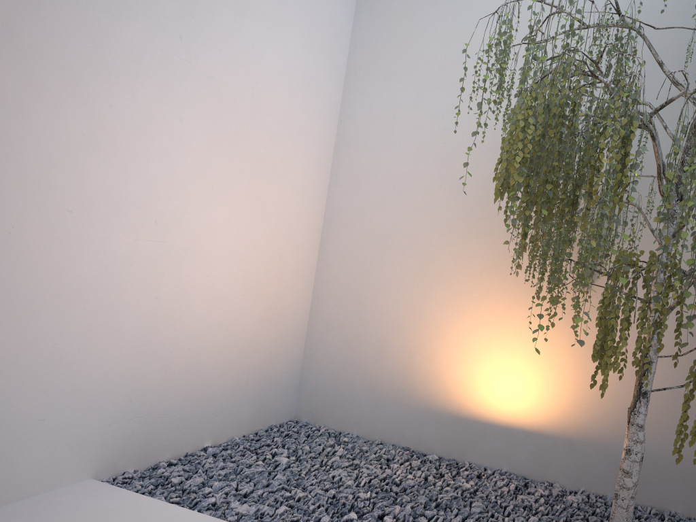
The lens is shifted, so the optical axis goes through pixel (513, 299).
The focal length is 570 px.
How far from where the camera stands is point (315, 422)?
4022 mm

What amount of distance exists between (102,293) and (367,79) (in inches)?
85.7

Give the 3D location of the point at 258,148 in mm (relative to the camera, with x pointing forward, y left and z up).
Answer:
(3303, 1463, 874)

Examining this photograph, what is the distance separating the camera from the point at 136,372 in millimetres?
2785

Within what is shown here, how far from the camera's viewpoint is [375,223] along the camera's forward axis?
12.8 ft

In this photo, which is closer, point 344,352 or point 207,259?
point 207,259

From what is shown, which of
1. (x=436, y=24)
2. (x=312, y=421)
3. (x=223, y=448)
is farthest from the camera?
(x=312, y=421)

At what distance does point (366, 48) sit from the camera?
154 inches

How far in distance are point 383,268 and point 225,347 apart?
1.08 m

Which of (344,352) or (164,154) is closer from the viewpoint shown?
(164,154)

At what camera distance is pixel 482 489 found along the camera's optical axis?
329 cm

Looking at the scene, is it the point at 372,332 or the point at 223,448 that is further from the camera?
the point at 372,332

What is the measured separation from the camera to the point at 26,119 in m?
2.15

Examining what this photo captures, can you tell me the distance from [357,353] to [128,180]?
177cm

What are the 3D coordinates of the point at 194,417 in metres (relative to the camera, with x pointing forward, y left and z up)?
(3.18, 1.74, -0.66)

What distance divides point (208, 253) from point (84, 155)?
80 centimetres

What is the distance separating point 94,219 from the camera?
8.06 ft

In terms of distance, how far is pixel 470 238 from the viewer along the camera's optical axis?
3710 millimetres

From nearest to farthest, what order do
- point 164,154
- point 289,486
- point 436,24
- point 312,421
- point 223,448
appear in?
point 164,154 < point 289,486 < point 223,448 < point 436,24 < point 312,421

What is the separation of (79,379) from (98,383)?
0.33 ft

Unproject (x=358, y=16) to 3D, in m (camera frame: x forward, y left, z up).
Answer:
(3.94, 1.07, 1.95)

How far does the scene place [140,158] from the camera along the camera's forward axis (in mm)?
2613

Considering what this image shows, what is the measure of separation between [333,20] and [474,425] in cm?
282
